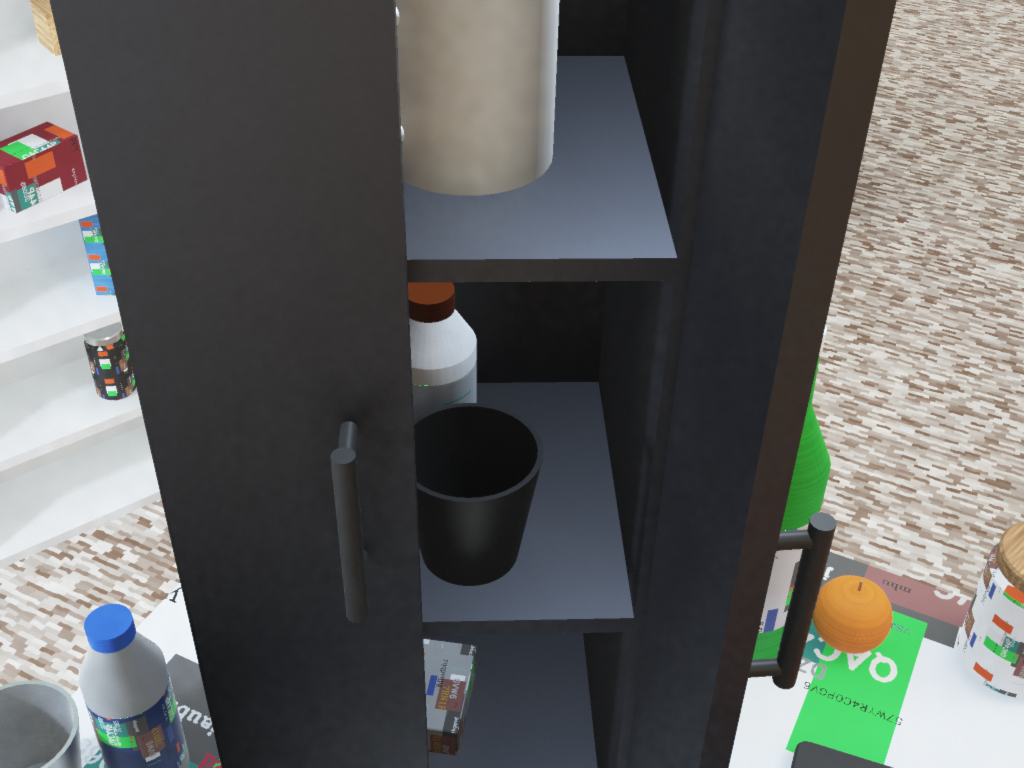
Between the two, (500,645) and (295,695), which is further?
(500,645)

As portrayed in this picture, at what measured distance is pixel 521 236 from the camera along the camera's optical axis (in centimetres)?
53.9

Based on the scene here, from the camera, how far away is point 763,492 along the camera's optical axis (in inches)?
17.68

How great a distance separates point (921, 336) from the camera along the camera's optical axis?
2.54 metres

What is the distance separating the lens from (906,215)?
2915mm

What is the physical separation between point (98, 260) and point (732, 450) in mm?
1580

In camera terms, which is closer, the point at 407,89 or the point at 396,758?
the point at 407,89

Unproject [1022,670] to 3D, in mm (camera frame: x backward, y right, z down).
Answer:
(-912, 380, 213)

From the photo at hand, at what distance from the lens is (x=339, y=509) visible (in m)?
0.55

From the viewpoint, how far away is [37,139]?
1.75 m

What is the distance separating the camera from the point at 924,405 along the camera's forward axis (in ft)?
7.74

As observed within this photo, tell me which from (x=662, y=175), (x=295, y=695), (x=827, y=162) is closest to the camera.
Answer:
(x=827, y=162)

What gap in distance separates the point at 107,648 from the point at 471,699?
0.27 m

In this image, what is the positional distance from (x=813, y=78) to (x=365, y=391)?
25.9cm

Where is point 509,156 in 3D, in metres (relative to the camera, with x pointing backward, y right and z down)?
(-0.558, -0.001, -0.104)

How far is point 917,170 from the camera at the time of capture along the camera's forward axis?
3.09 meters

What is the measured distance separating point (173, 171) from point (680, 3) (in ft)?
0.72

